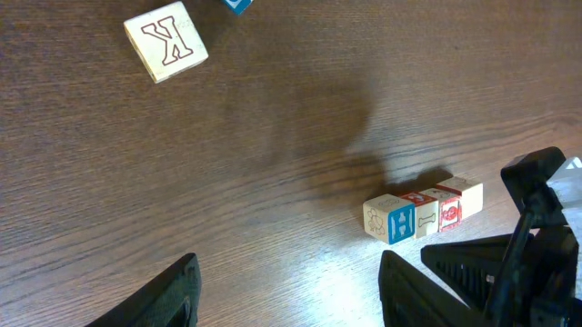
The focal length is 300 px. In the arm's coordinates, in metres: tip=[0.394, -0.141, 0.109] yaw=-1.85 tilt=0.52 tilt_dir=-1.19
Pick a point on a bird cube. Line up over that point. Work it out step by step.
Bird cube: at (388, 210)
Spot straight below the gripper: (217, 188)
Offset right in the picture ≈ 0.134 m
Offset up in the picture ≈ -0.025 m
Picture right, in the arm's axes = (cos(yaw), sin(yaw)) = (cos(-1.85), sin(-1.85)) = (-0.276, -0.961)
Picture up, in the arm's axes = (-sin(yaw), cos(yaw)) = (0.961, -0.276)
Move = offset right × picture right + offset up × picture up = 0.134 × (-0.276, -0.961) + (-0.025) × (0.961, -0.276) = (-0.061, -0.122) m
New position = tip + move = (0.394, -0.141) + (-0.061, -0.122) = (0.333, -0.263) m
Length of the move = √((-0.061)² + (-0.122)²) = 0.136 m
Lined up to begin with (within 0.02 m)? 0.136 ≥ 0.02, so no
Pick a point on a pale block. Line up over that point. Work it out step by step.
Pale block: at (466, 187)
Spot straight below the gripper: (217, 188)
Offset right in the picture ≈ 0.231 m
Offset up in the picture ≈ -0.014 m
Picture right, in the arm's axes = (cos(yaw), sin(yaw)) = (cos(-1.85), sin(-1.85)) = (-0.276, -0.961)
Picture up, in the arm's axes = (-sin(yaw), cos(yaw)) = (0.961, -0.276)
Move = offset right × picture right + offset up × picture up = 0.231 × (-0.276, -0.961) + (-0.014) × (0.961, -0.276) = (-0.077, -0.218) m
New position = tip + move = (0.394, -0.141) + (-0.077, -0.218) = (0.317, -0.359) m
Length of the move = √((-0.077)² + (-0.218)²) = 0.231 m
Lined up to begin with (within 0.02 m)? 0.231 ≥ 0.02, so no
